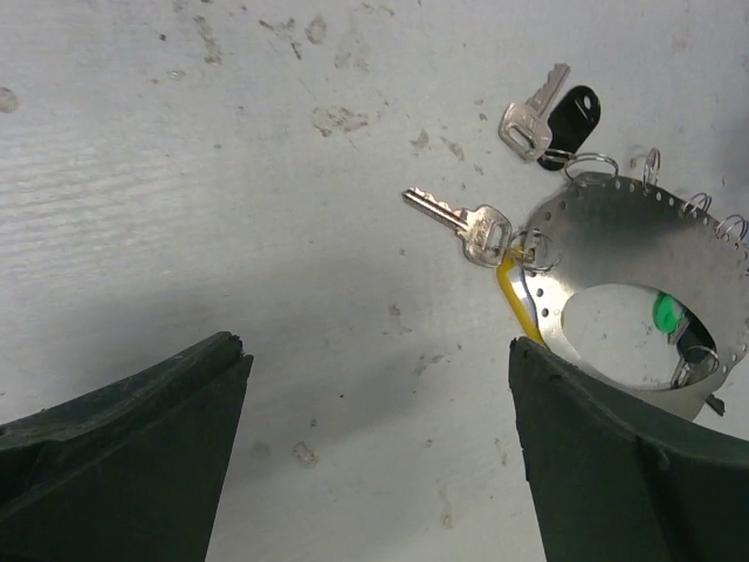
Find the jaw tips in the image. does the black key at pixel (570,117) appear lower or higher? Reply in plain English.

In the image, the black key at pixel (570,117) appears higher than the jaw tips.

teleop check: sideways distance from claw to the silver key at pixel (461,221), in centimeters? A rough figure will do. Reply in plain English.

The off-center distance of the silver key at pixel (461,221) from the gripper centerline is 3 centimeters to the right.

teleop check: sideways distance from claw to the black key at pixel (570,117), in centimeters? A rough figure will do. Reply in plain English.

The off-center distance of the black key at pixel (570,117) from the gripper centerline is 9 centimeters to the right.

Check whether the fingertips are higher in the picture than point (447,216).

No.

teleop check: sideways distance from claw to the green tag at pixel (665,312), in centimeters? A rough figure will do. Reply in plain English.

The off-center distance of the green tag at pixel (665,312) from the gripper centerline is 15 centimeters to the right.

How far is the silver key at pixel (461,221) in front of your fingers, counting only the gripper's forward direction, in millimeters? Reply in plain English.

Along the tool axis, the silver key at pixel (461,221) sits beyond the tool tip by 73 millimeters.

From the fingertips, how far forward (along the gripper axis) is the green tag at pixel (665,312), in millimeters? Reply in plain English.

The forward offset of the green tag at pixel (665,312) from the gripper's fingertips along the tool axis is 80 millimeters.

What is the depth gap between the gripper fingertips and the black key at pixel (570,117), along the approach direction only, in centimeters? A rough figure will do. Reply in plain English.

The black key at pixel (570,117) lies ahead of the gripper tips, along the gripper axis, by 13 centimeters.

